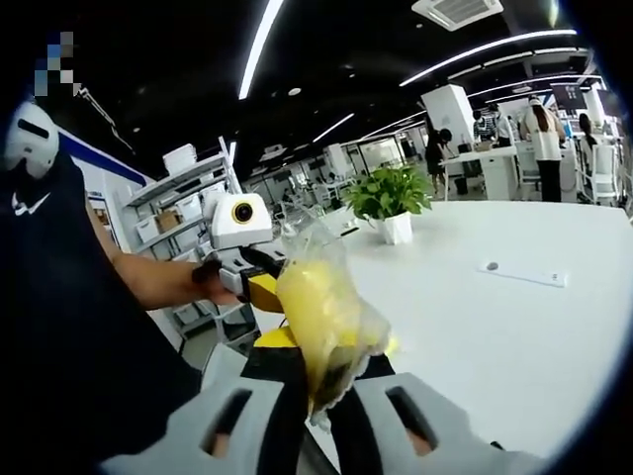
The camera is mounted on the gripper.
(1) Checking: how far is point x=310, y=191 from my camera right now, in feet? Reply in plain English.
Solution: Somewhere near 19.0 ft.
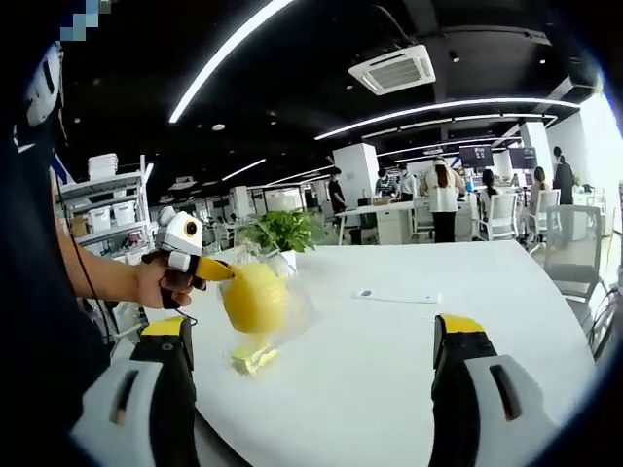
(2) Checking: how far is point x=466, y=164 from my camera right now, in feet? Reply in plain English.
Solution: Somewhere near 7.7 ft.
